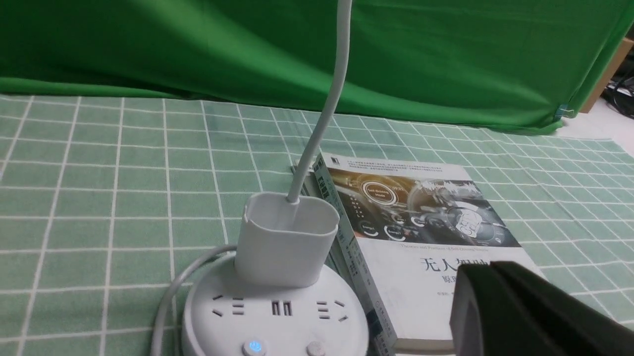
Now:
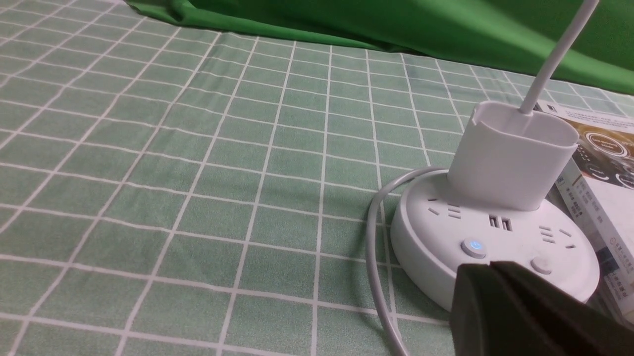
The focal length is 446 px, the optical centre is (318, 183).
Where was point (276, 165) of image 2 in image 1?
[51, 277]
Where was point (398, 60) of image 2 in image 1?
[198, 110]
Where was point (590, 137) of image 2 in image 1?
[366, 188]
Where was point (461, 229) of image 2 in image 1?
[244, 327]
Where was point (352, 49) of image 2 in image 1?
[148, 100]
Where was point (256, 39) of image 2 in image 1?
[30, 100]
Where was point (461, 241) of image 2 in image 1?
[242, 344]
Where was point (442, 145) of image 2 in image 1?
[240, 210]
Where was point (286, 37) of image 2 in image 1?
[67, 93]
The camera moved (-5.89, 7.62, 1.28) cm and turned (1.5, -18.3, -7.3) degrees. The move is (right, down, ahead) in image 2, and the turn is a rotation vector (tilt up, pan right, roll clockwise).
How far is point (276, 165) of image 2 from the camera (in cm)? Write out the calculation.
Same point in image 1: (51, 277)
Lens distortion: small
Without the rotation = (51, 277) rotated by (-1.5, 18.3, 7.3) degrees = (208, 255)
Disparity in y = 255 - 165 = 90 px
Pixels from centre = 255 - 183 = 72 px
Depth = (focal length * move down - pixels from centre * move ahead) / disparity = (446 * 7.62 - 72 * 1.28) / 90 = (3398.52 - 92.16) / 90 = 3306.36 / 90 = 36.7 cm
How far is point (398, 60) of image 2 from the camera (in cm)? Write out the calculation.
Same point in image 1: (198, 110)
Lens distortion: small
Without the rotation = (198, 110) rotated by (-1.5, 18.3, 7.3) degrees = (352, 119)
Disparity in y = 119 - 60 = 59 px
Pixels from centre = 119 - 183 = -64 px
Depth = (focal length * move down - pixels from centre * move ahead) / disparity = (446 * 7.62 - (-64) * 1.28) / 59 = (3398.52 - (-81.92)) / 59 = 3480.44 / 59 = 59.0 cm
